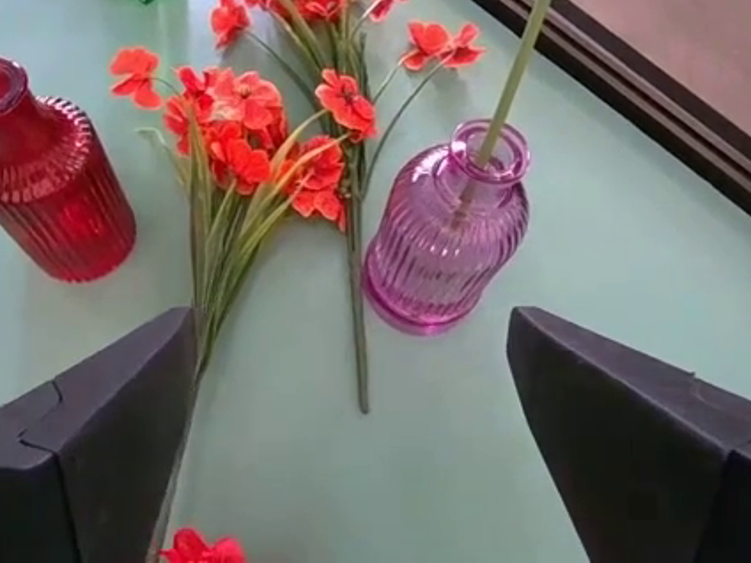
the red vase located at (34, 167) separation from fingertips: 0.190 meters
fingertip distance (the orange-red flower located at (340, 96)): 0.238 meters
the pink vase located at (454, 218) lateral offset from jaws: right: 0.047 meters
